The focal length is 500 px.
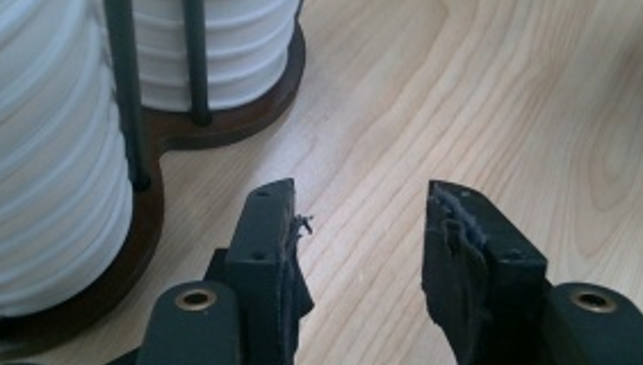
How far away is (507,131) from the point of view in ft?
0.827

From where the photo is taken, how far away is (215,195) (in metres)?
0.198

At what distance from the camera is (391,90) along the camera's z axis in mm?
249

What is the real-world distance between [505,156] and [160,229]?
0.537 ft

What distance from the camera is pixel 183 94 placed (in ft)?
0.622

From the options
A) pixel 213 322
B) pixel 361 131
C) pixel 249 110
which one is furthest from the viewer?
pixel 361 131

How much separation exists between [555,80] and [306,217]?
6.82 inches

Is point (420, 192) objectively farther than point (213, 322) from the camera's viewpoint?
Yes

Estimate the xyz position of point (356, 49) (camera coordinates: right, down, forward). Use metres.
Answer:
(0.018, -0.068, 0.258)

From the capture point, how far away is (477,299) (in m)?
0.080

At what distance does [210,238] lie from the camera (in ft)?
0.617

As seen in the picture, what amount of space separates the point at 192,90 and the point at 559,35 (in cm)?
23.0

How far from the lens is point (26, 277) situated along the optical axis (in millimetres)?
129

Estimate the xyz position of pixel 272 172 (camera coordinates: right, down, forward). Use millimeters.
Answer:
(-21, -4, 210)

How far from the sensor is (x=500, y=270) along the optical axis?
0.076m

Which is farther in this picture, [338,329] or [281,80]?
[281,80]

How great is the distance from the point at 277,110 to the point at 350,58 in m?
0.059

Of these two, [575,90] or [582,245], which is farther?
[575,90]

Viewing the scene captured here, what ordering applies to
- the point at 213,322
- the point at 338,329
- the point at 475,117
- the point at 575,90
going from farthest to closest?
1. the point at 575,90
2. the point at 475,117
3. the point at 338,329
4. the point at 213,322

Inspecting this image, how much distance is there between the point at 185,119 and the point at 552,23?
9.16 inches

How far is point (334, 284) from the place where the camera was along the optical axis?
19.0cm

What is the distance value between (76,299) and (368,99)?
15.5 centimetres

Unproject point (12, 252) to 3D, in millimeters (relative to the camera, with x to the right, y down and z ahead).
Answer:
(-75, 17, 117)
